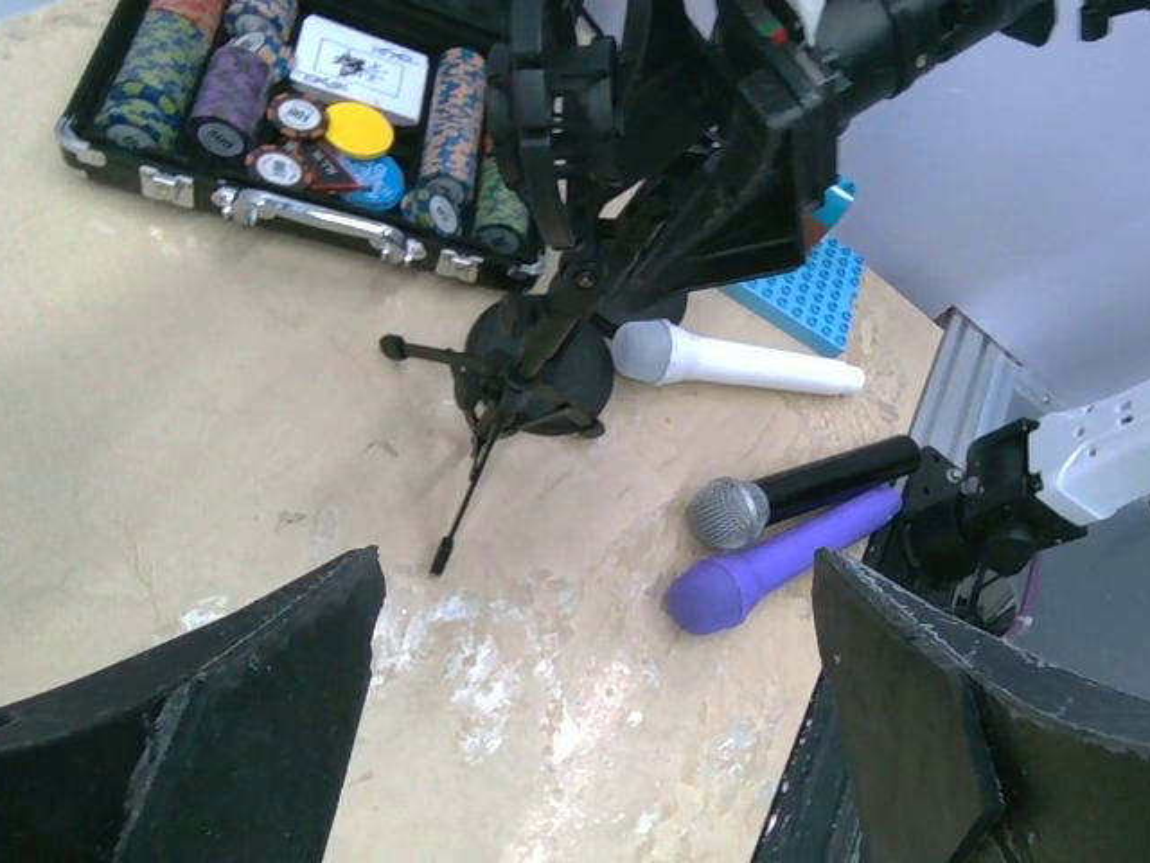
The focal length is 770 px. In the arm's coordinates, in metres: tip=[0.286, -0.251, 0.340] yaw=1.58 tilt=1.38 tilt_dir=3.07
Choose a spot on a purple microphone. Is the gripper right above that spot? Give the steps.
Purple microphone: pixel (728, 583)
Going straight down, the gripper lands at: (375, 762)
Error right in the picture ≈ 0.196 m
Error up in the picture ≈ 0.112 m
Picture right, in the arm's axes = (cos(yaw), sin(yaw)) = (cos(1.58), sin(1.58)) = (-0.009, 1.000)
Picture up, in the arm's axes = (-sin(yaw), cos(yaw)) = (-1.000, -0.009)
Move = error right × picture right + error up × picture up = 0.196 × (-0.009, 1.000) + 0.112 × (-1.000, -0.009) = (-0.114, 0.195) m
Target = tip + move = (0.286, -0.251) + (-0.114, 0.195) = (0.172, -0.056) m
Distance to move = √((-0.114)² + 0.195²) = 0.226 m
Lined up (within 0.02 m)? 0.226 ≥ 0.02, so no
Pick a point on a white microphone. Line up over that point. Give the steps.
White microphone: pixel (665, 355)
Going straight down, the gripper lands at: (375, 762)
Error right in the picture ≈ 0.153 m
Error up in the picture ≈ 0.277 m
Picture right, in the arm's axes = (cos(yaw), sin(yaw)) = (cos(1.58), sin(1.58)) = (-0.009, 1.000)
Picture up, in the arm's axes = (-sin(yaw), cos(yaw)) = (-1.000, -0.009)
Move = error right × picture right + error up × picture up = 0.153 × (-0.009, 1.000) + 0.277 × (-1.000, -0.009) = (-0.278, 0.151) m
Target = tip + move = (0.286, -0.251) + (-0.278, 0.151) = (0.008, -0.100) m
Distance to move = √((-0.278)² + 0.151²) = 0.316 m
Lined up before moving (within 0.02 m)? 0.316 ≥ 0.02, so no
